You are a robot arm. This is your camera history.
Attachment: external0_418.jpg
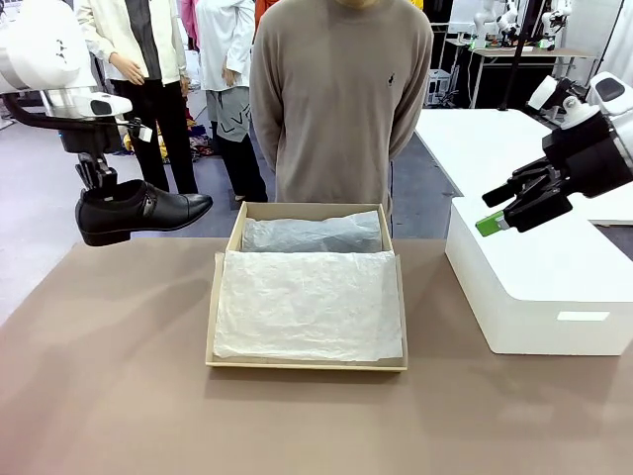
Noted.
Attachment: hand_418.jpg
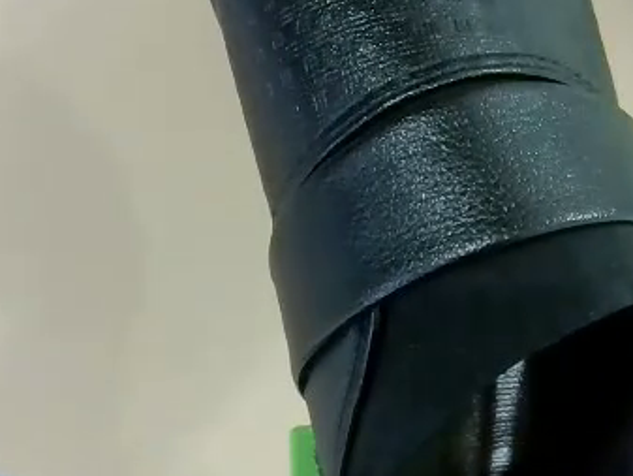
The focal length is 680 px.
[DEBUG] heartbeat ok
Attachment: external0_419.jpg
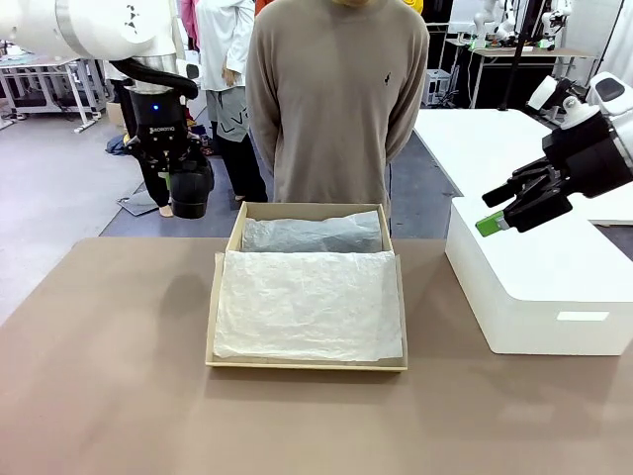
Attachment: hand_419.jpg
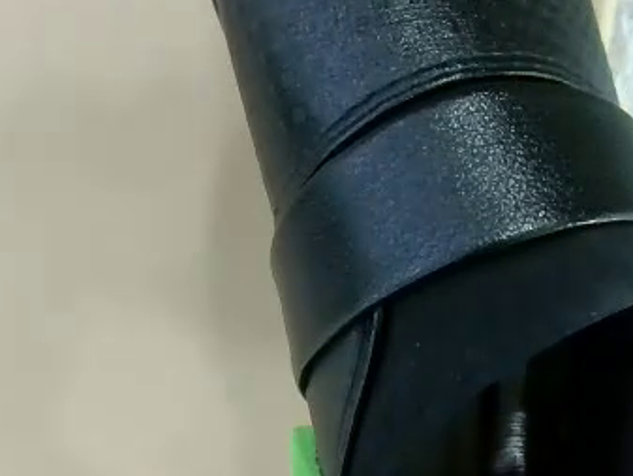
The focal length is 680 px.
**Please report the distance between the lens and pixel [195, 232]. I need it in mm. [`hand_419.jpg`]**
384 millimetres.

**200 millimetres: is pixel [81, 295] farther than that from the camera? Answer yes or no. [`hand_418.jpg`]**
Yes.

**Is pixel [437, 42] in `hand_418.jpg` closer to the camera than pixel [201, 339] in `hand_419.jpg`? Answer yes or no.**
Yes.

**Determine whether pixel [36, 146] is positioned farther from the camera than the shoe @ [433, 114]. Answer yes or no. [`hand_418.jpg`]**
Yes.

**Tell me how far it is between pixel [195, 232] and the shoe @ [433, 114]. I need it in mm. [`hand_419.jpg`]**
297 millimetres.

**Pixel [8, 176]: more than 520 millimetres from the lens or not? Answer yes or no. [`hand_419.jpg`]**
No.

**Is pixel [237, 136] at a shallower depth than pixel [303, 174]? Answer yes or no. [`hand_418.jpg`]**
No.

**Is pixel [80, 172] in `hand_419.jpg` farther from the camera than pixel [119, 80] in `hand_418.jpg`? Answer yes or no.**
Yes.

